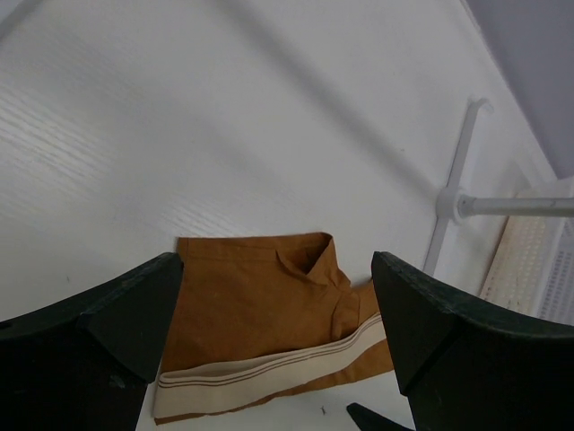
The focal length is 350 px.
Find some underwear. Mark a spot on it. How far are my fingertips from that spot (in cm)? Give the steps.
Where the fingertips would meet: pixel (275, 258), depth ≈ 14.9 cm
Underwear: pixel (272, 323), depth ≈ 36.4 cm
Ahead = object depth - fingertip depth = 36.4 - 14.9 = 21.5 cm
Right of the fingertips ≈ -1.2 cm
Down from the fingertips ≈ 9.1 cm
Total distance = √(ahead² + right² + down²) = √(21.5² + (-1.2)² + 9.1²) = 23.4 cm
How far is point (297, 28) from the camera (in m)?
0.37
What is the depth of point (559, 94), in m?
0.64
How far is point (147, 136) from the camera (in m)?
0.29
